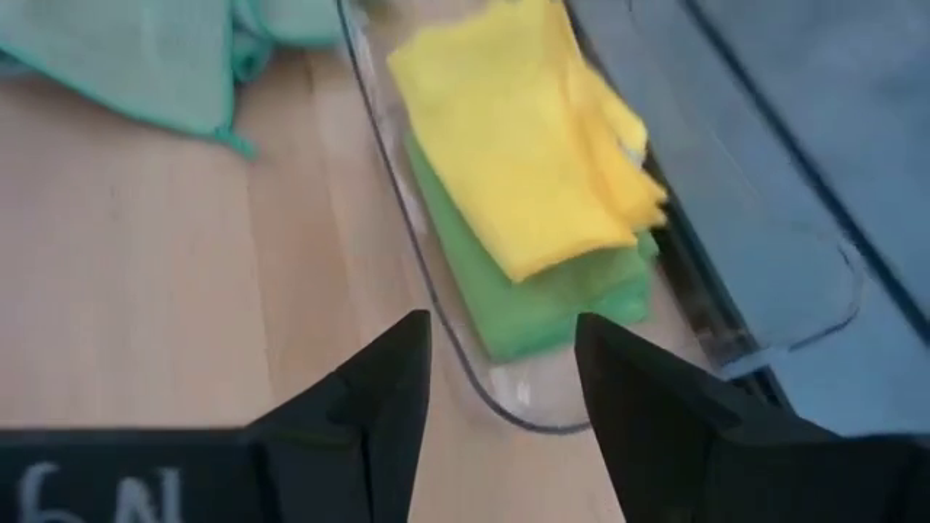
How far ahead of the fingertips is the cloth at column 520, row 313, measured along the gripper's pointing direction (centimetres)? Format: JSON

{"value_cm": 12.0}

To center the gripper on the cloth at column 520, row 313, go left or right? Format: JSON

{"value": "right"}

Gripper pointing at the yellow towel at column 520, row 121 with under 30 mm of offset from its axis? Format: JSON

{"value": false}

